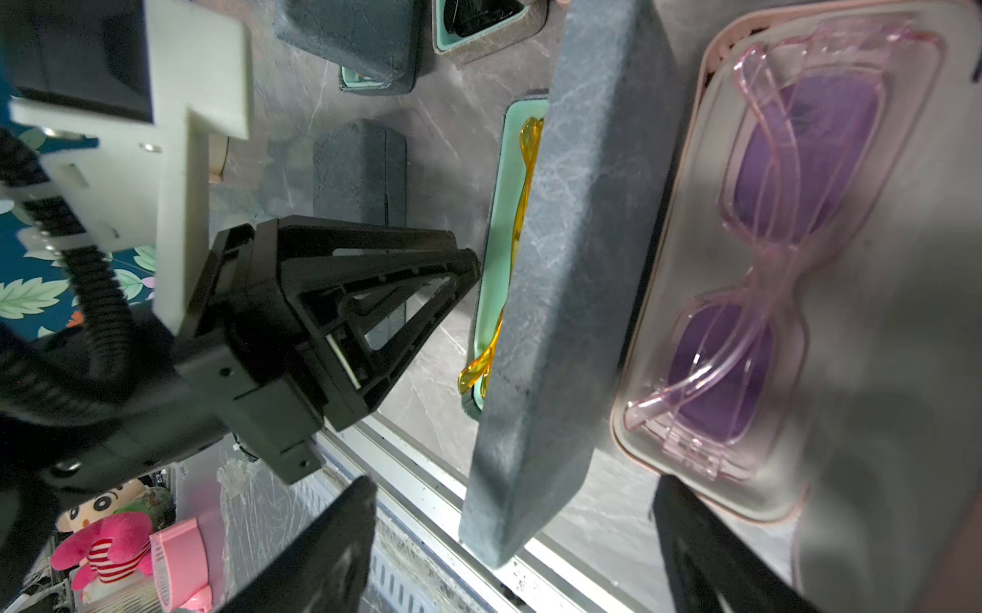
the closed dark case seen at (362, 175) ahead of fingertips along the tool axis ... 15.8 centimeters
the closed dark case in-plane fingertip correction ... 8.7 centimeters to the left; 5.8 centimeters up
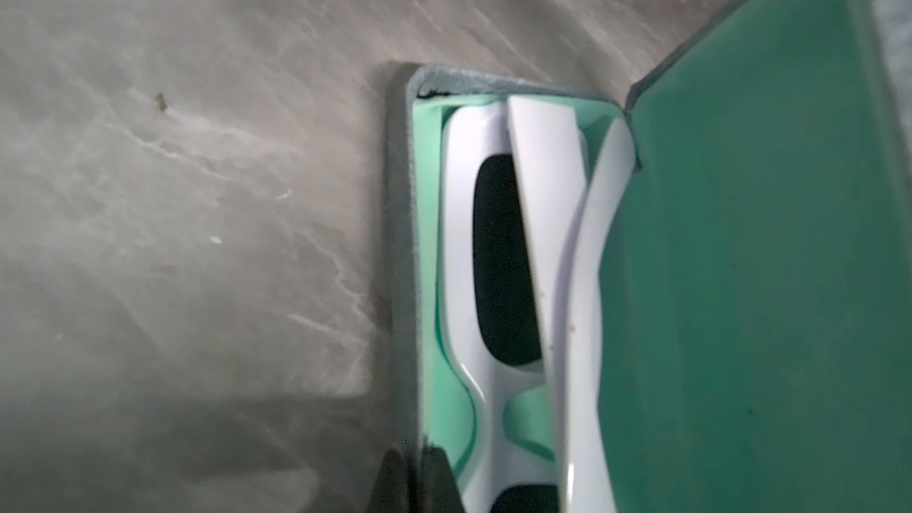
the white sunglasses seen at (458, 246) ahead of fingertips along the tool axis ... 2.4 centimeters
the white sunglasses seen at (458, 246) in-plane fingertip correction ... 0.7 centimeters to the right; 3.7 centimeters up
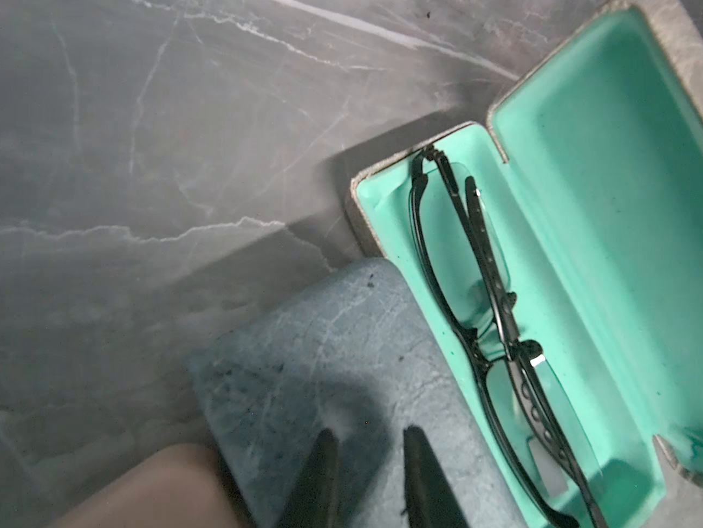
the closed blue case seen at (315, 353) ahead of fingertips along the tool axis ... 1.2 centimeters
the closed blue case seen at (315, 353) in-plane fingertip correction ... 1.8 centimeters to the left; 1.8 centimeters up
